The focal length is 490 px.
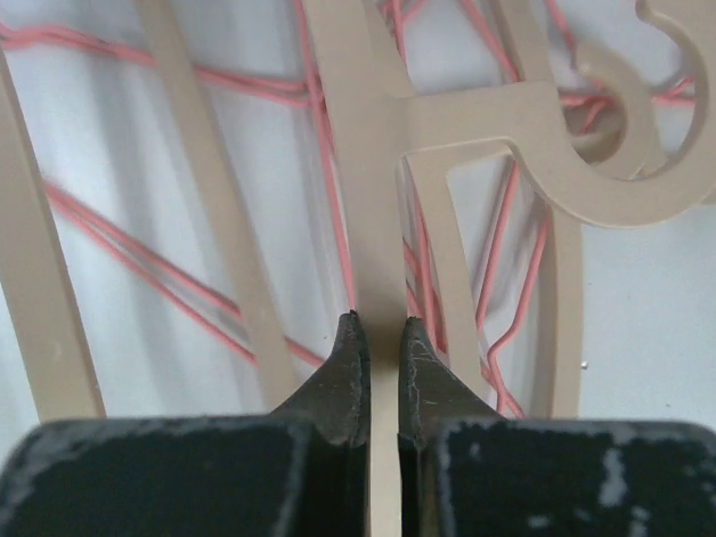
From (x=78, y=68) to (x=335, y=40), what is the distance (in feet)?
0.648

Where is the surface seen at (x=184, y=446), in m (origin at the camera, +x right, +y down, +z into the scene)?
(-0.012, 0.012, 0.034)

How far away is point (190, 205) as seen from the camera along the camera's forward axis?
0.260 metres

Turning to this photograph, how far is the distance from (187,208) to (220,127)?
46 millimetres

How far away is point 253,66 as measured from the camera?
26.1cm

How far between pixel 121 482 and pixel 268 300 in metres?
0.226

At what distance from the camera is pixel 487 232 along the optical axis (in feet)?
0.866

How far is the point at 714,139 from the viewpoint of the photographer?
0.417ft

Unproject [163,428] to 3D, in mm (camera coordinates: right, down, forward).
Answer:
(-14, 11, 35)

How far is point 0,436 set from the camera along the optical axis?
25.8 centimetres

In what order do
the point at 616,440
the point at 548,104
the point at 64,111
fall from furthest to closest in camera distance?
the point at 64,111 > the point at 548,104 > the point at 616,440

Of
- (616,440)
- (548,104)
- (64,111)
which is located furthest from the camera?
(64,111)

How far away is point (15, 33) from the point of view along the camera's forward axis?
25.7 cm

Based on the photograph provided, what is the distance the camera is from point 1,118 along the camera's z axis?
0.128 meters

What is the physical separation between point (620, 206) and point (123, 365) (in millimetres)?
241

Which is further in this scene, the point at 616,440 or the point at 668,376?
the point at 668,376

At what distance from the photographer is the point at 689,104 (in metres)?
0.265

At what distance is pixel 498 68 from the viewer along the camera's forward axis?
0.265 metres

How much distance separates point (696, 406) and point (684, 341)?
0.039 metres

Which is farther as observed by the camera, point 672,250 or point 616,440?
point 672,250

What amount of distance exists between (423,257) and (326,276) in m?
0.052

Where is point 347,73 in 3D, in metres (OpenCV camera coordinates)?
(-0.002, -0.049, 0.124)
